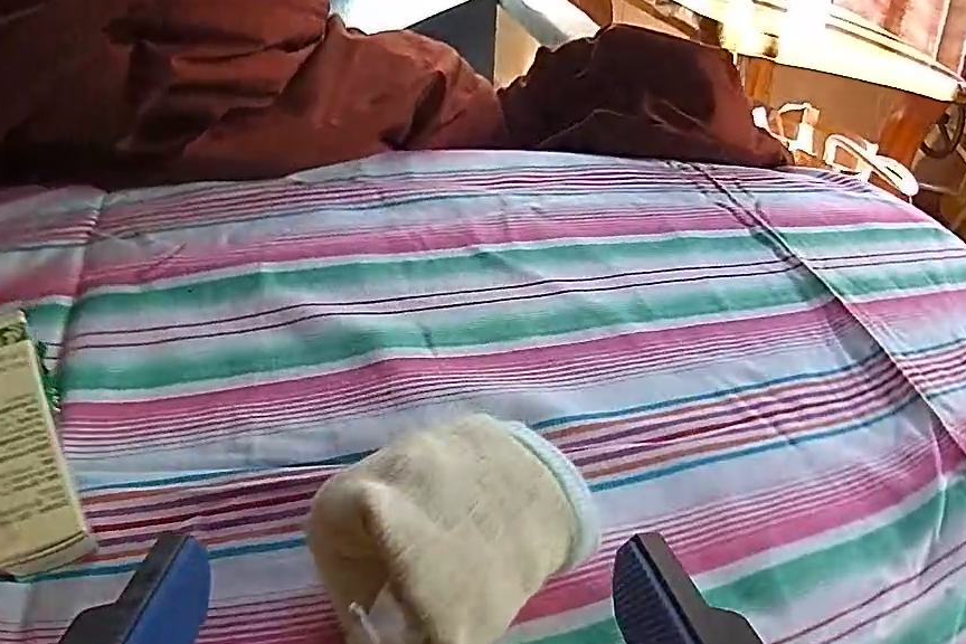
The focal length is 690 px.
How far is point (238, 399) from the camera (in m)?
0.240
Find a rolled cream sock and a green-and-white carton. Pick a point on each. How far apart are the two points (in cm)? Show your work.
Rolled cream sock: at (457, 537), depth ≈ 15.8 cm
Green-and-white carton: at (11, 452), depth ≈ 16.7 cm
Offset across the image ≈ 12.3 cm
Depth offset = 16.7 − 15.8 = 0.9 cm
Total distance = √(offset across the image² + depth offset²) = √(12.3² + 0.9²) = 12.3 cm
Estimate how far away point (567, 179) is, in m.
0.368
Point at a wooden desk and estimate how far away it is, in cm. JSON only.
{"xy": [772, 16], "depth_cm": 74.6}
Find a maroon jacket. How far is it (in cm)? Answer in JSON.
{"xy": [145, 73], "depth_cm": 29.4}
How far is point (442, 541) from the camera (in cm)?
15.6
